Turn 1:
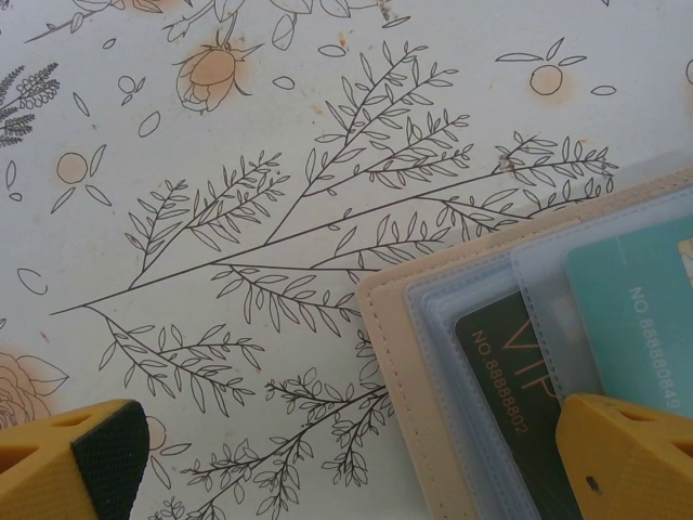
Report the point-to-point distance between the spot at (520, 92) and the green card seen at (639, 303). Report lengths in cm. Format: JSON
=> {"estimate_cm": 6}
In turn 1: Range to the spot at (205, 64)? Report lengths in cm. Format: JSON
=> {"estimate_cm": 12}
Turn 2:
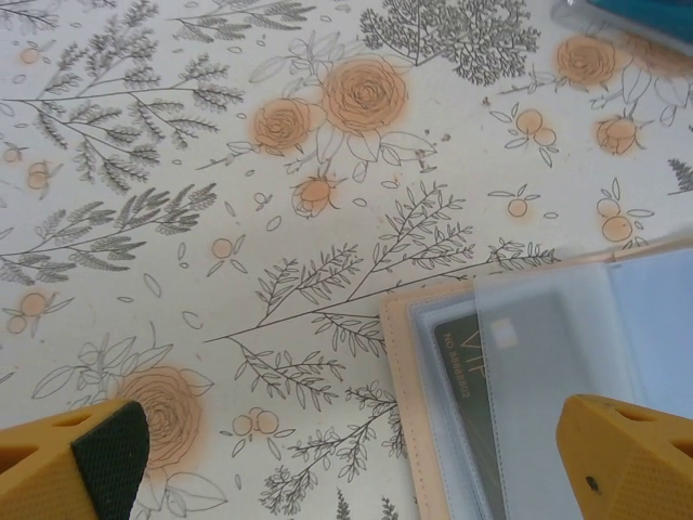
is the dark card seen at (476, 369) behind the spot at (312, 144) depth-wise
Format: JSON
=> {"estimate": false}
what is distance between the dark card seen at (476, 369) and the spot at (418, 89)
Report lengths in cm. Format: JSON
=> {"estimate_cm": 13}
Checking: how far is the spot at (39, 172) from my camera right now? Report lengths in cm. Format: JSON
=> {"estimate_cm": 21}
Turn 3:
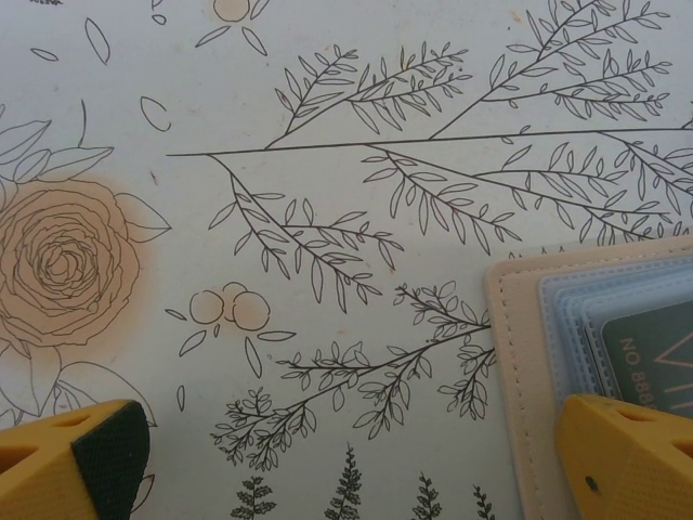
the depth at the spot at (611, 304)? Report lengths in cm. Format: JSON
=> {"estimate_cm": 10}
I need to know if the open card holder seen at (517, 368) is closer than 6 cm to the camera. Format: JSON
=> {"estimate": false}
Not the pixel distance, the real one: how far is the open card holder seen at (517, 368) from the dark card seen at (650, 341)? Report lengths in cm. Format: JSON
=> {"estimate_cm": 3}
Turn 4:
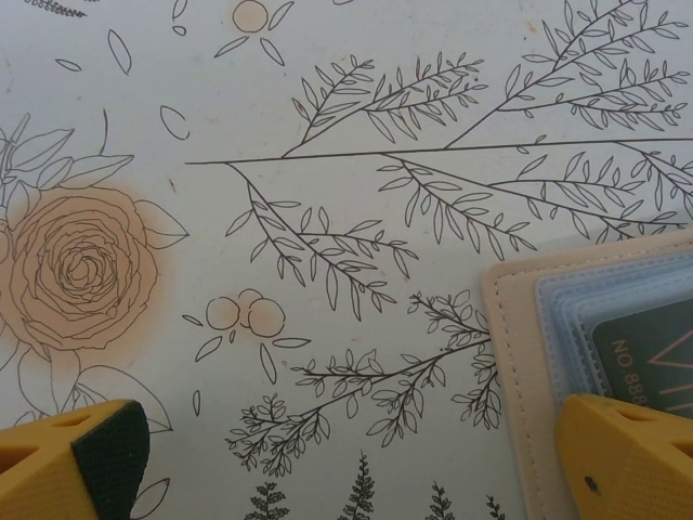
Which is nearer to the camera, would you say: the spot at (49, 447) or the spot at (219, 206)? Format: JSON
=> {"estimate": "spot at (49, 447)"}
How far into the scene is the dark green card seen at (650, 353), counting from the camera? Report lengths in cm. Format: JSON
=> {"estimate_cm": 9}
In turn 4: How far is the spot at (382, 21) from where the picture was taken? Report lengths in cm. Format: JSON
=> {"estimate_cm": 11}
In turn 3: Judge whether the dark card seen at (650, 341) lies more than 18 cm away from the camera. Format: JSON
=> {"estimate": false}
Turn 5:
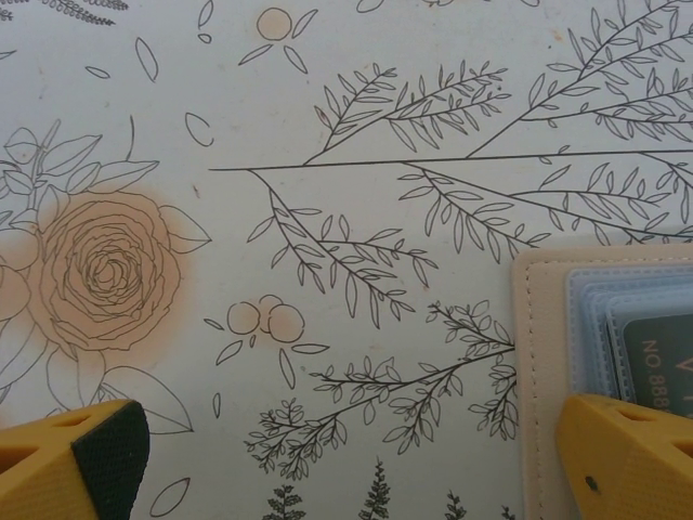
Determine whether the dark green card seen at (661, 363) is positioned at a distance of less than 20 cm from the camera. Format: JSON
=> {"estimate": true}
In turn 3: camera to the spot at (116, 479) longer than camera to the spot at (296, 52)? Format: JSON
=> {"estimate": false}
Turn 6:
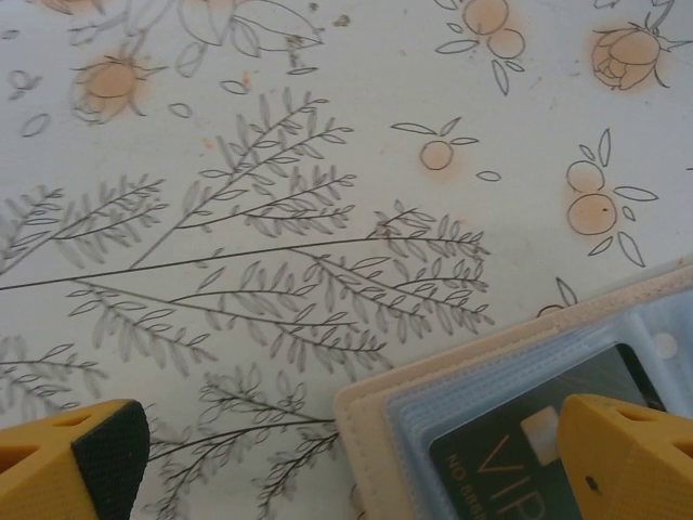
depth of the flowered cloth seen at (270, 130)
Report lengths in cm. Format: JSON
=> {"estimate_cm": 11}
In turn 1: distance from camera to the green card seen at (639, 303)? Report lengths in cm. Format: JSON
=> {"estimate_cm": 9}
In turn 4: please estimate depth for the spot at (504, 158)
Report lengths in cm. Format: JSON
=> {"estimate_cm": 10}
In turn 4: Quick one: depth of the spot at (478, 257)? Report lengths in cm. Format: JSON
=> {"estimate_cm": 10}
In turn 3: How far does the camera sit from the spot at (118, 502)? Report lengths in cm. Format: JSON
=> {"estimate_cm": 8}
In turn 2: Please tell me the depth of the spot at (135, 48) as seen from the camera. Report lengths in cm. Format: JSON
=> {"estimate_cm": 22}
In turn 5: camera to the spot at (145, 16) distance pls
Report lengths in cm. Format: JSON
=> {"estimate_cm": 11}
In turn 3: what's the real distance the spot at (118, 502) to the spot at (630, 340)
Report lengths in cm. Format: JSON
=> {"estimate_cm": 11}
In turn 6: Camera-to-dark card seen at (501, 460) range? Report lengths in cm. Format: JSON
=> {"estimate_cm": 10}
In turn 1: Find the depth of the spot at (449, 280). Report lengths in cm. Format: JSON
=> {"estimate_cm": 10}
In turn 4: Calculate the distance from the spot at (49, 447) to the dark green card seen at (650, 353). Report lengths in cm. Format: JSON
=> {"estimate_cm": 12}
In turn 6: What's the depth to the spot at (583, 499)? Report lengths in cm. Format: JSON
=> {"estimate_cm": 9}
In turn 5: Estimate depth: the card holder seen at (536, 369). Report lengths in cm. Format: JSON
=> {"estimate_cm": 10}
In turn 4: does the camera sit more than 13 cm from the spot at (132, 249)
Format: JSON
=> {"estimate": false}
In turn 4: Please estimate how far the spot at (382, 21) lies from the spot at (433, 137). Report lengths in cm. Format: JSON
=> {"estimate_cm": 3}
